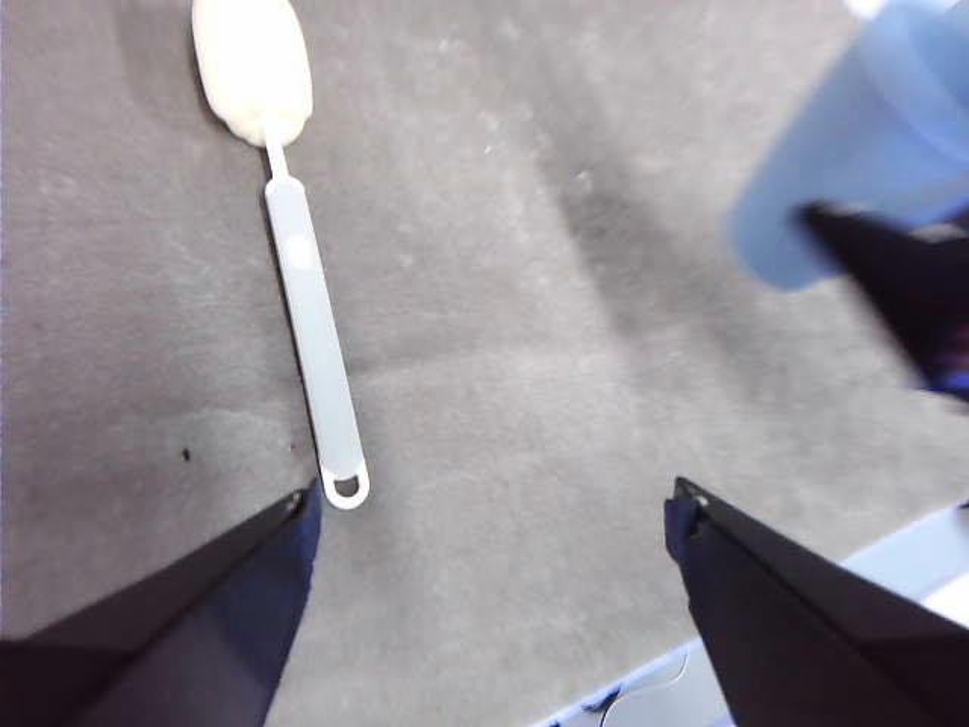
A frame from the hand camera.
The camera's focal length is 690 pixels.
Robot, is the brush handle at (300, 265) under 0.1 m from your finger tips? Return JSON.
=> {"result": false}
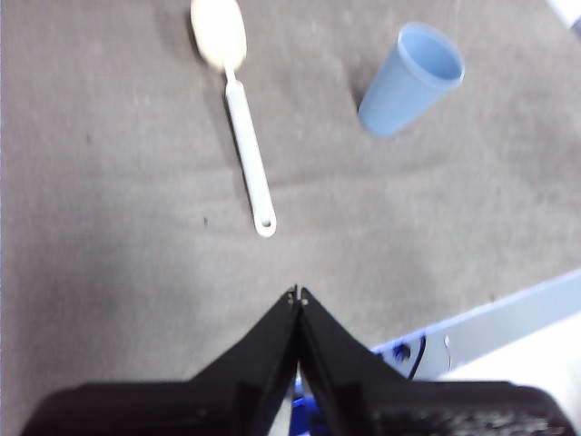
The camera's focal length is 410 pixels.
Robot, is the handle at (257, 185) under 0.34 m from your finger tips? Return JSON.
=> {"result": true}
